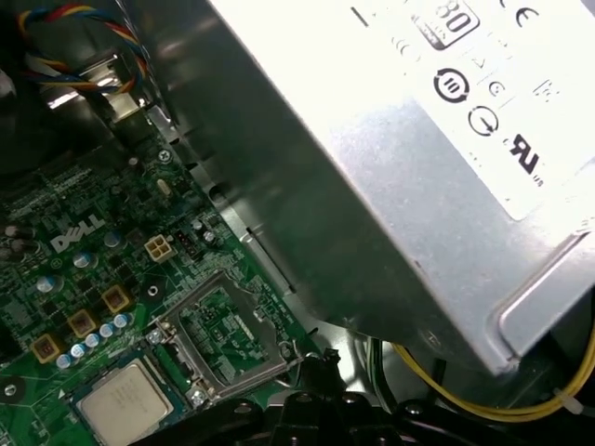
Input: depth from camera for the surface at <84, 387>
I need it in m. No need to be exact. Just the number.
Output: 0.17
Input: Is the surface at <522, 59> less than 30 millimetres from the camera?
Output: no
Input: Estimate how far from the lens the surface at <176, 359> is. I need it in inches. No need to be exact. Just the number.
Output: 7
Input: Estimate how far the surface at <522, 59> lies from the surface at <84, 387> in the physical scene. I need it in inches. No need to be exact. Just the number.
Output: 8
